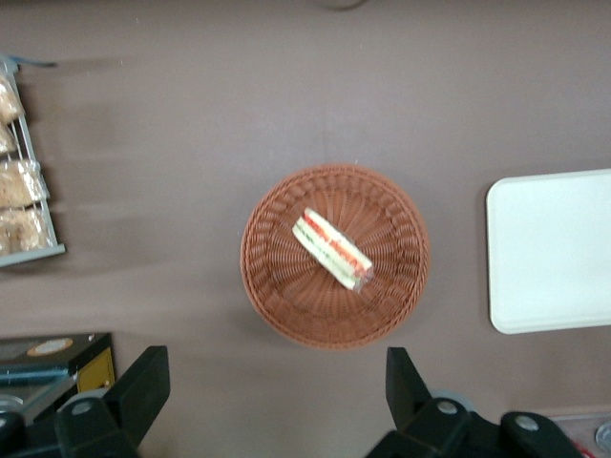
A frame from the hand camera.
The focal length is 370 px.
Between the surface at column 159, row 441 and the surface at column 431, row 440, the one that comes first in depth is the surface at column 431, row 440.
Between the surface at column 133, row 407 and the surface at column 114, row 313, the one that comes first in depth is the surface at column 133, row 407.
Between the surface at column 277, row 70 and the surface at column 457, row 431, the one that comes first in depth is the surface at column 457, row 431.
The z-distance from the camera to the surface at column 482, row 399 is six hundred fifty-five millimetres.
